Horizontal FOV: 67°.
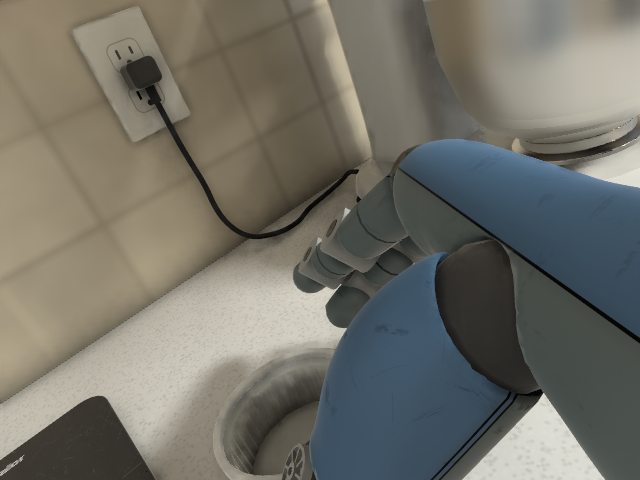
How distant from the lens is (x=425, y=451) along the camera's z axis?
118 millimetres

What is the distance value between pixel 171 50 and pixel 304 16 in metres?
0.181

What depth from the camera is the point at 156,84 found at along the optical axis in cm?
50.5

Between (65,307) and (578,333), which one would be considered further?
(65,307)

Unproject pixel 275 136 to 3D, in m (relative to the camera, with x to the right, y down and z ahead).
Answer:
(-0.055, -0.128, 0.604)

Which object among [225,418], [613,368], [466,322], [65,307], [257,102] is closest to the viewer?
[613,368]

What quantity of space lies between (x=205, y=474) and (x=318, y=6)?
0.541 metres

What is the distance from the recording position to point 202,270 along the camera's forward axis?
1.880ft

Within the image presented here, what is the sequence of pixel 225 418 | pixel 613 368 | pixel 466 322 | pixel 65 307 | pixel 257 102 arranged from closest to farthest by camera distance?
pixel 613 368 < pixel 466 322 < pixel 225 418 < pixel 65 307 < pixel 257 102

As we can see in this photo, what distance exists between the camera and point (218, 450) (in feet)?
0.825

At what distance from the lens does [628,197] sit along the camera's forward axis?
9.7cm

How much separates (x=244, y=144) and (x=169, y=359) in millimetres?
269

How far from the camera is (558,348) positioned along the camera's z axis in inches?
3.54

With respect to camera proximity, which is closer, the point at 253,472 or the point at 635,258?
the point at 635,258

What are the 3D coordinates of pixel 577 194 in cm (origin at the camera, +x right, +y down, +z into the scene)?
(5.6, -1.0, 10.6)

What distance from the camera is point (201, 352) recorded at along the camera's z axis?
0.423 meters

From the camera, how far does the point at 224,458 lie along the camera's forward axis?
24.6 cm

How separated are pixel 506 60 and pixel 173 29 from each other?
1.132ft

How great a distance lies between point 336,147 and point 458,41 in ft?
1.021

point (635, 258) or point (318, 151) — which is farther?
point (318, 151)

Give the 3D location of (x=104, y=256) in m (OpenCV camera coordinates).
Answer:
(-0.224, 0.017, 0.506)

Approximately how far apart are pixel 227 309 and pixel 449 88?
32.4 cm

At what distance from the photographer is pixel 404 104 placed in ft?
1.644
